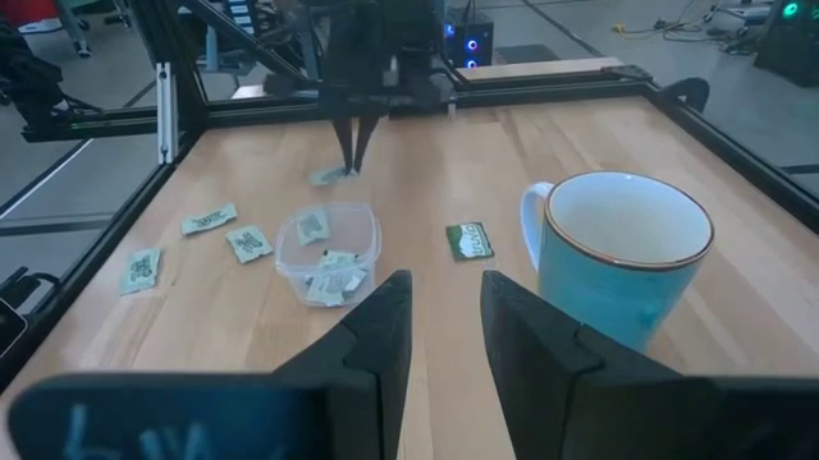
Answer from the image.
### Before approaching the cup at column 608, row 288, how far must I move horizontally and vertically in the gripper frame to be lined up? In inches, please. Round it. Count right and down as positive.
4, 2

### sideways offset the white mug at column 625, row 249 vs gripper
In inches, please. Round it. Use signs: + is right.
4

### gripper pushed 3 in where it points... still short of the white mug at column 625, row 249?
yes

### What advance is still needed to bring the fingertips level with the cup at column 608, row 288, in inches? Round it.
4

